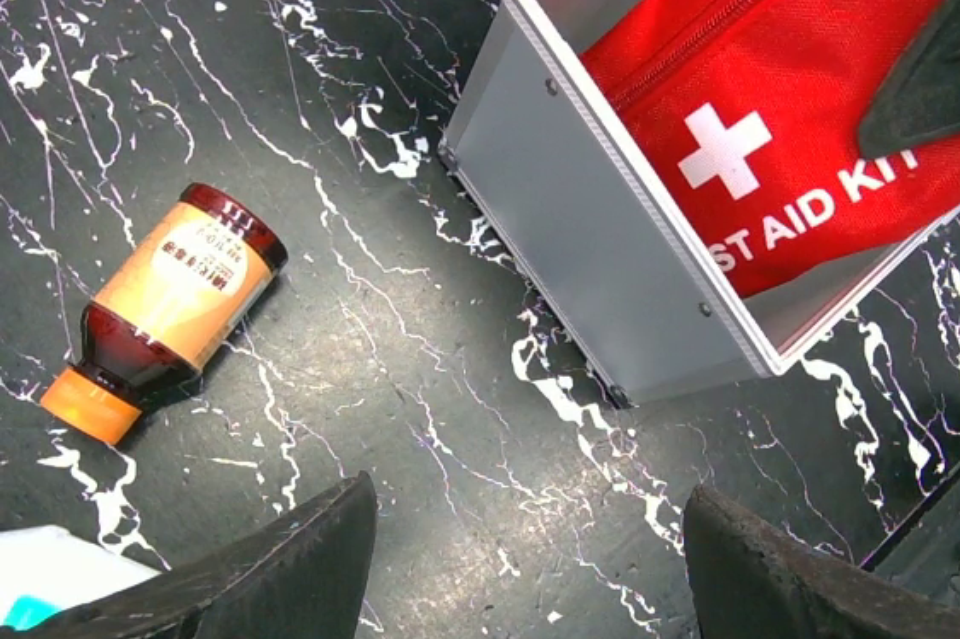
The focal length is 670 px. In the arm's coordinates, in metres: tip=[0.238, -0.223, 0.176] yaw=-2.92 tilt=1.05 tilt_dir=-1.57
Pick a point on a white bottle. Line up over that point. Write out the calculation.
White bottle: at (52, 569)
Spot straight below the gripper: (399, 499)
Error right in the image ≈ -0.120 m
Error up in the image ≈ -0.025 m
Image right, in the arm's axes = (cos(yaw), sin(yaw)) = (cos(-2.92), sin(-2.92)) = (-0.976, -0.220)
Image up, in the arm's axes = (-sin(yaw), cos(yaw)) = (0.220, -0.976)
Move = error right × image right + error up × image up = -0.120 × (-0.976, -0.220) + (-0.025) × (0.220, -0.976) = (0.112, 0.051) m
New position = tip + move = (0.238, -0.223) + (0.112, 0.051) = (0.350, -0.172) m
Length of the move = √(0.112² + 0.051²) = 0.123 m
Lined up before moving (within 0.02 m)? 0.123 ≥ 0.02, so no
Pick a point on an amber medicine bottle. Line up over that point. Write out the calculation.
Amber medicine bottle: at (161, 317)
Spot straight below the gripper: (399, 499)
Error right in the image ≈ -0.094 m
Error up in the image ≈ 0.062 m
Image right, in the arm's axes = (cos(yaw), sin(yaw)) = (cos(-2.92), sin(-2.92)) = (-0.976, -0.220)
Image up, in the arm's axes = (-sin(yaw), cos(yaw)) = (0.220, -0.976)
Move = error right × image right + error up × image up = -0.094 × (-0.976, -0.220) + 0.062 × (0.220, -0.976) = (0.105, -0.040) m
New position = tip + move = (0.238, -0.223) + (0.105, -0.040) = (0.343, -0.263) m
Length of the move = √(0.105² + (-0.040)²) = 0.112 m
Lined up before moving (within 0.02 m)? 0.112 ≥ 0.02, so no
